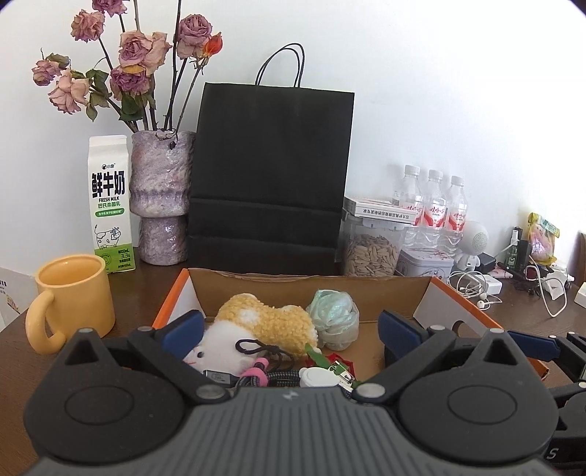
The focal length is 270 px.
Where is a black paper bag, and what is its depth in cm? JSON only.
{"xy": [271, 154], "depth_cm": 42.0}
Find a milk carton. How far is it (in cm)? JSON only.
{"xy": [108, 177], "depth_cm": 35.6}
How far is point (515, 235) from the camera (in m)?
0.568
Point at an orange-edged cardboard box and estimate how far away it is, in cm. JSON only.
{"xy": [426, 300], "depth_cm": 34.8}
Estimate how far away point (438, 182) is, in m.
0.524
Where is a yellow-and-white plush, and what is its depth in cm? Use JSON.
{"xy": [288, 328], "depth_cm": 24.8}
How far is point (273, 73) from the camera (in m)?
0.462
